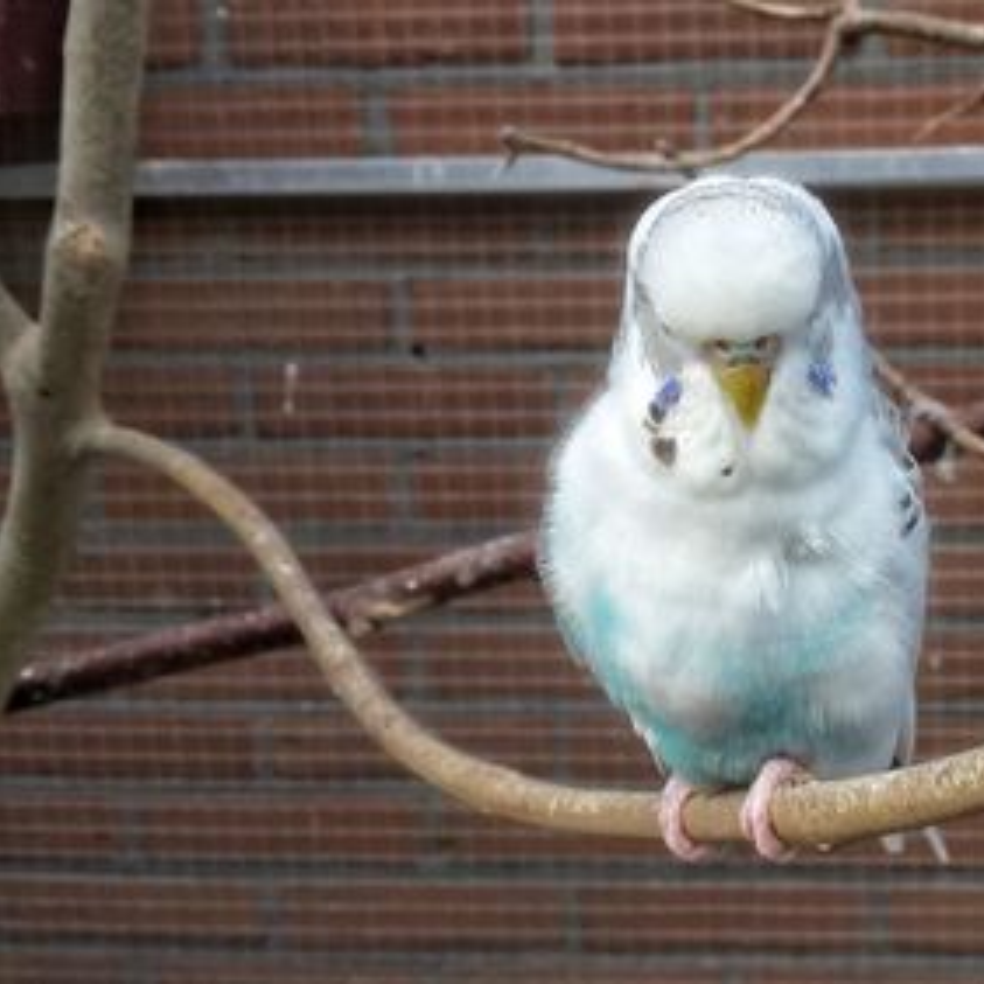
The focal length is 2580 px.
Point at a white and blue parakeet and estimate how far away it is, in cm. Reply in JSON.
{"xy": [744, 509], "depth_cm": 48.8}
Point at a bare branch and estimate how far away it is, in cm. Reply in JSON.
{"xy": [922, 449], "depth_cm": 66.3}
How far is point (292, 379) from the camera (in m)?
0.928
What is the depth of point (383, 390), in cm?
92.7
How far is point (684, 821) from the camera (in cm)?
53.4
